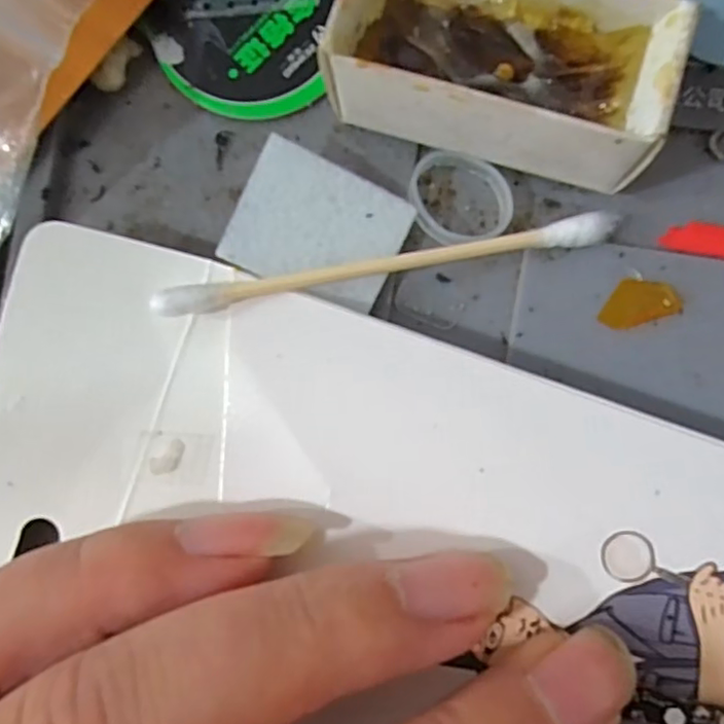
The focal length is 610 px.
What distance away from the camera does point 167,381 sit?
9.9 cm

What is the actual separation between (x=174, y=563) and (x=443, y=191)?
0.072m

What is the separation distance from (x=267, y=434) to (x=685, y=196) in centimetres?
7.8

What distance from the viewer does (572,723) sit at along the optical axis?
79mm

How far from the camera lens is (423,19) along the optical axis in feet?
0.307

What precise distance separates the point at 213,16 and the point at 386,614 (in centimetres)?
9.8

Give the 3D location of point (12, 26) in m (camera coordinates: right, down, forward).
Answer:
(-0.048, -0.046, 0.084)

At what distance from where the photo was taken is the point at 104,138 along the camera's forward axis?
0.107 m

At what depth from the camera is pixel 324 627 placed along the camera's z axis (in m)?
0.075

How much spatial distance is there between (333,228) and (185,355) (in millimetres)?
31

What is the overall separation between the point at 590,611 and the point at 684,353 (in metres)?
0.043

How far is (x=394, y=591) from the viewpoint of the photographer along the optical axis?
81 millimetres

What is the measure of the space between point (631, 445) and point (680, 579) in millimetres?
21

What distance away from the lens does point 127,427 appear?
3.91 inches

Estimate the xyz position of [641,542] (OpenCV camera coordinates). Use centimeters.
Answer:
(4.2, 2.7, 9.1)

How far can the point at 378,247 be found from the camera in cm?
9.9

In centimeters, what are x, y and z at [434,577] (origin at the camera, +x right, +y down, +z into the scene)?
(1.0, 3.0, 8.4)

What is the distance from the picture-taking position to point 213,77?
0.104 meters
